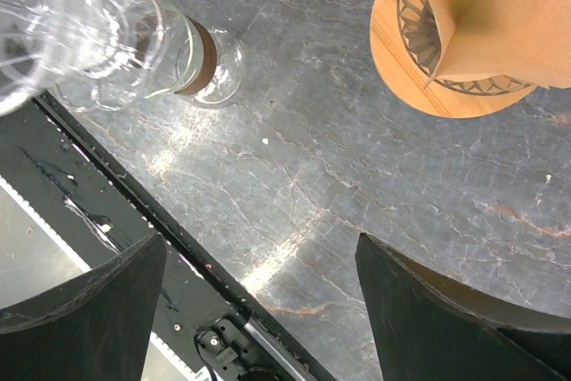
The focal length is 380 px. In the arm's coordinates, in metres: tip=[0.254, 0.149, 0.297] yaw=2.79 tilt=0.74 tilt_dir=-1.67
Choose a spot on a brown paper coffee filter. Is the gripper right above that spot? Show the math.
Brown paper coffee filter: pixel (542, 34)
Spot straight below the gripper: (319, 171)
Gap right in the picture ≈ 0.132 m
Gap up in the picture ≈ 0.094 m
Picture right, in the arm's axes = (cos(yaw), sin(yaw)) = (cos(2.79), sin(2.79)) = (-0.939, 0.344)
Picture up, in the arm's axes = (-sin(yaw), cos(yaw)) = (-0.344, -0.939)
Move = gap right · picture right + gap up · picture up = 0.132 · (-0.939, 0.344) + 0.094 · (-0.344, -0.939) = (-0.156, -0.043) m
New position = tip + move = (0.254, 0.149) + (-0.156, -0.043) = (0.098, 0.106) m
Distance to move = √((-0.156)² + (-0.043)²) = 0.162 m
Lined up (within 0.02 m)? 0.162 ≥ 0.02, so no
